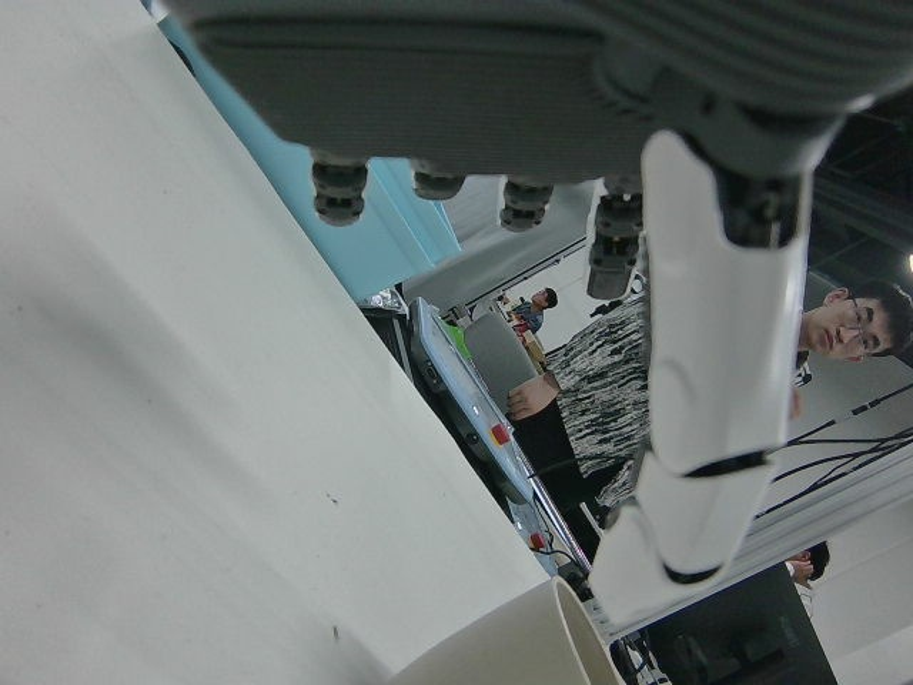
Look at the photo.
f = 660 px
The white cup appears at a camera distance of 22.5 centimeters.
